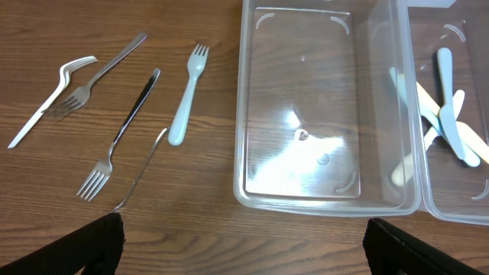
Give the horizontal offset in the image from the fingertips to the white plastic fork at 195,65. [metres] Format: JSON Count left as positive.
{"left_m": 0.074}
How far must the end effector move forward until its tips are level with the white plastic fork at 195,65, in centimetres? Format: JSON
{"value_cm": 30.7}
